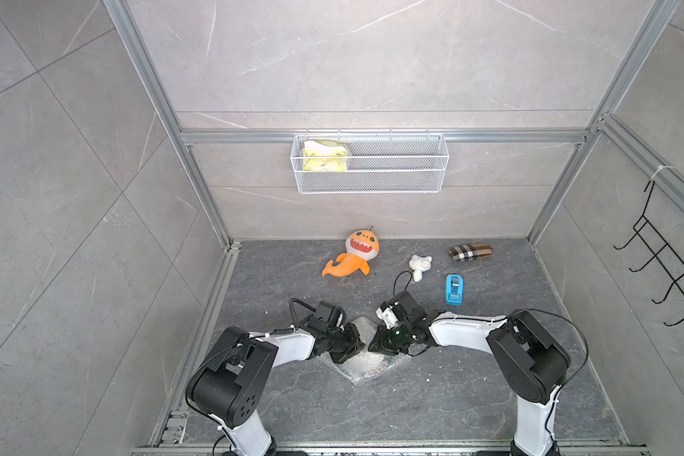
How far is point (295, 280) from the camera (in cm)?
111.2
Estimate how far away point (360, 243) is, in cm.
110.3
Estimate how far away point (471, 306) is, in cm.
104.0
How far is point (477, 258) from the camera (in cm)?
115.4
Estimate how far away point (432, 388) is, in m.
0.876
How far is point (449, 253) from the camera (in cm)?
115.7
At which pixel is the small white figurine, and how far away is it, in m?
(419, 264), 1.109 m
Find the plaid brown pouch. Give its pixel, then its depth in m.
(466, 251), 1.145 m
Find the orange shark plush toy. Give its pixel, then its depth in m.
(362, 246), 1.093 m
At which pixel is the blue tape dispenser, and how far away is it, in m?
(455, 282), 1.045 m
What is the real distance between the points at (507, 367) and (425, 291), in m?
0.558
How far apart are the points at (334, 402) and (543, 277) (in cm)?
84.2
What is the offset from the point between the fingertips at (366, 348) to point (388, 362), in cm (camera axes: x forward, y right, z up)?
-2.5, 6.1, -3.2
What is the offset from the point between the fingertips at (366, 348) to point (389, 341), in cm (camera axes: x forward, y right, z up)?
-8.4, 5.9, 4.0
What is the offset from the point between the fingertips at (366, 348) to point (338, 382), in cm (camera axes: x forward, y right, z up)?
-4.1, -7.9, -8.4
